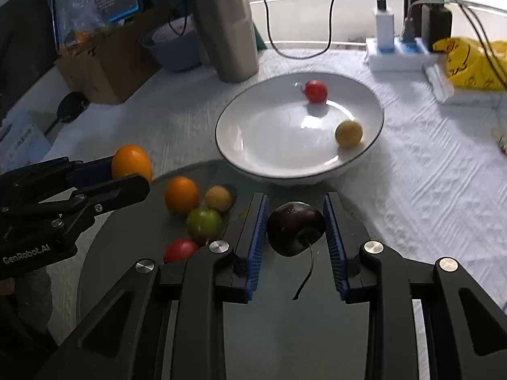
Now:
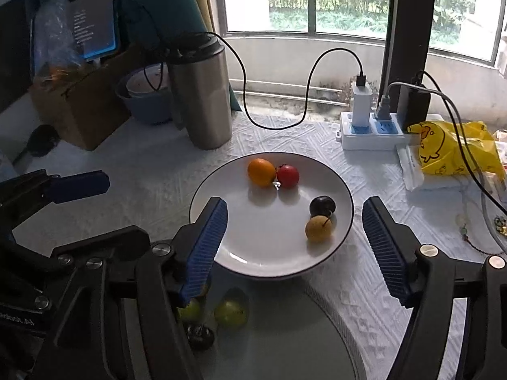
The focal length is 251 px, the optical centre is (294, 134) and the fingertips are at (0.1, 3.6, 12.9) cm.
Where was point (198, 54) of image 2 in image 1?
out of view
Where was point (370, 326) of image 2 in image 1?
[409, 238]
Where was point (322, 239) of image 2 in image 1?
[352, 143]
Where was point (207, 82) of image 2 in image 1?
[230, 13]
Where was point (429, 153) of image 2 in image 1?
[457, 65]
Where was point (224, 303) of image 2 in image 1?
[249, 208]
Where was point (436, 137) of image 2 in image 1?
[462, 49]
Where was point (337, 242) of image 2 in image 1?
[367, 144]
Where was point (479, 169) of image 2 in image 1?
out of view
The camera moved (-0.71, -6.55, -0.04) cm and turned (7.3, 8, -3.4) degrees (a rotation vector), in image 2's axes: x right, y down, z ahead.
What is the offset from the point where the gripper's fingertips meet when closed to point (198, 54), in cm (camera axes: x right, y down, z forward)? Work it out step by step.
Same point in image 1: out of view, so can't triangulate
Depth by eye ≈ 29.9 cm
Right of the camera ≈ -12.5 cm
Down from the camera ≈ -10.4 cm
Offset = (right, down, depth) − fingertips = (-12.5, -10.4, 29.9) − (0.1, 3.6, 12.9) = (-12.6, -14.0, 17.0) cm
Between the fingers? no
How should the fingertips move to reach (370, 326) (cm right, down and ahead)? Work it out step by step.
Same point in image 1: (409, 238)
Lens distortion: too large to triangulate
Depth by eye ≈ 16.9 cm
Right of the camera ≈ 6.8 cm
Down from the camera ≈ 17.3 cm
Offset = (right, down, depth) − fingertips = (6.8, 17.3, 16.9) − (0.1, 3.6, 12.9) = (6.7, 13.7, 4.0) cm
Between the fingers? no
